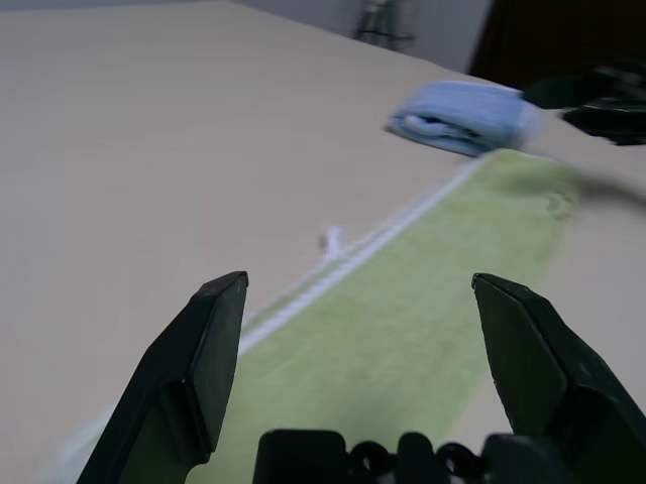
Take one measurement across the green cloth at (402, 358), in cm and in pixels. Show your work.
Physical span: about 13.8 cm
Edges: (333, 259), (451, 428)
Span in the image = sqrt((451 - 333)^2 + (428 - 259)^2) = 206 px
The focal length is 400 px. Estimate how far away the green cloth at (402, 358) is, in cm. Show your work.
Depth = focal length * physical span / span in the image = 400 * 13.8 / 206 = 26.8 cm
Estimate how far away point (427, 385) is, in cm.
22.8
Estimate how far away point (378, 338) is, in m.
0.25
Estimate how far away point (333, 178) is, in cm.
40.9
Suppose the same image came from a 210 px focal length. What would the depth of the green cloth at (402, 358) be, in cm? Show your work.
Depth = focal length * physical span / span in the image = 210 * 13.8 / 206 = 14.1 cm
